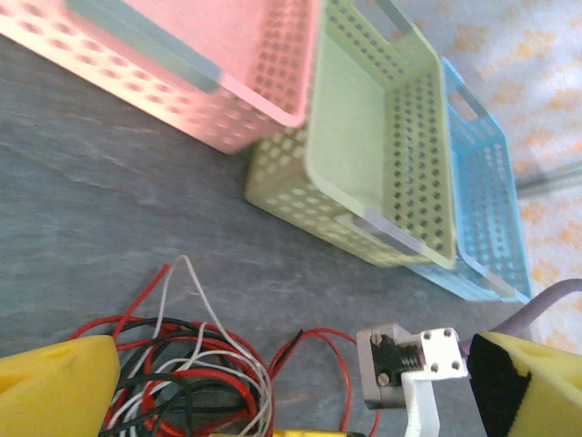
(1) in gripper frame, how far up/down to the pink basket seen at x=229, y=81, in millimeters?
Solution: 54 mm up.
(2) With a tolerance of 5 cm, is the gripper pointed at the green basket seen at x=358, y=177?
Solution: No.
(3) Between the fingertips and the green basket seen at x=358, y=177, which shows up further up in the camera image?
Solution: The green basket seen at x=358, y=177.
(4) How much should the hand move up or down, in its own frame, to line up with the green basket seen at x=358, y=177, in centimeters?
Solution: 6 cm down.
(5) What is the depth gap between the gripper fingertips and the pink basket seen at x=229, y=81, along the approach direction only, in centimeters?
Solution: Around 15 cm.
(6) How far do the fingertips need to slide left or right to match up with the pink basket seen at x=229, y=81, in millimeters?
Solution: 37 mm left.
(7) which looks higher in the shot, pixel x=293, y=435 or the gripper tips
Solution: The gripper tips.
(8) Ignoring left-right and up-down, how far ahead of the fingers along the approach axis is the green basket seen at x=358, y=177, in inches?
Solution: Around 13 in.
